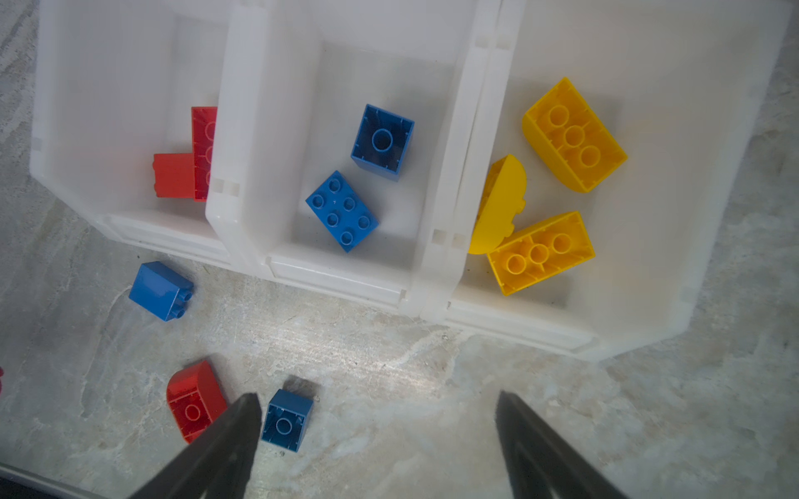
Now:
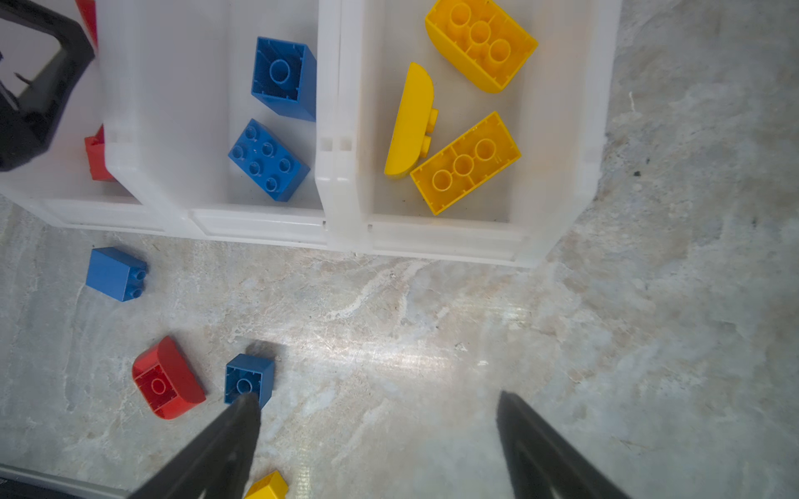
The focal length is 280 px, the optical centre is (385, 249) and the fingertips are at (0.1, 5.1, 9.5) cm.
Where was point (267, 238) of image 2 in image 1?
[335, 291]
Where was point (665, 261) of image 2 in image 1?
[702, 365]
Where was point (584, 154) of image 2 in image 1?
[681, 293]
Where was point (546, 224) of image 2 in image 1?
[623, 336]
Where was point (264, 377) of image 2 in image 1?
[305, 420]
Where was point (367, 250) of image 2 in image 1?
[437, 321]
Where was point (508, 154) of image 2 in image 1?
[582, 252]
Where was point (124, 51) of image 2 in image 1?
[248, 109]
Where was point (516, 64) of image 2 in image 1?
[604, 171]
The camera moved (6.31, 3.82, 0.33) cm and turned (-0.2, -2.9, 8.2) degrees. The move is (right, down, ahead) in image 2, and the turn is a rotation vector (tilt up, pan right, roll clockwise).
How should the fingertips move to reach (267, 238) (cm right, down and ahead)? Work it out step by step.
In image 1: (335, 291)
Lens distortion: small
Corrected for the turn = (335, 291) rotated by (0.2, 2.9, -8.2) degrees = (356, 295)
Parallax in x = 356 - 267 = 89 px
Pixels from centre = 356 - 385 = -29 px
Depth = (focal length * move right - pixels from centre * move ahead) / parallax = (280 * 6.31 - (-29) * 0.33) / 89 = (1766.8 - (-9.57)) / 89 = 1776.37 / 89 = 20.0 cm
Right of the camera = (x - centre x) * depth / focal length = (267 - 385) * 20.0 / 280 = -8.4 cm
Down from the camera = (y - centre y) * depth / focal length = (238 - 249) * 20.0 / 280 = -0.8 cm
From the fingertips = (right, down, depth) - fingertips = (-8.4, -0.8, 20.0) - (0.1, 5.1, 9.5) = (-8.5, -5.9, 10.5) cm
Between the fingers? no
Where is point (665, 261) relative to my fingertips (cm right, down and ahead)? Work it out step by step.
In image 1: (702, 365)
Lens distortion: small
Corrected for the turn = (702, 365) rotated by (0.2, 2.9, -8.2) degrees = (750, 321)
Parallax in x = 750 - 665 = 85 px
Pixels from centre = 750 - 385 = 365 px
Depth = (focal length * move right - pixels from centre * move ahead) / parallax = (280 * 6.31 - 365 * 0.33) / 85 = (1766.8 - 120.45) / 85 = 1646.35 / 85 = 19.4 cm
Right of the camera = (x - centre x) * depth / focal length = (665 - 385) * 19.4 / 280 = 19.4 cm
Down from the camera = (y - centre y) * depth / focal length = (261 - 249) * 19.4 / 280 = 0.8 cm
From the fingertips = (right, down, depth) - fingertips = (19.4, 0.8, 19.4) - (0.1, 5.1, 9.5) = (19.3, -4.3, 9.9) cm
Between the fingers? no
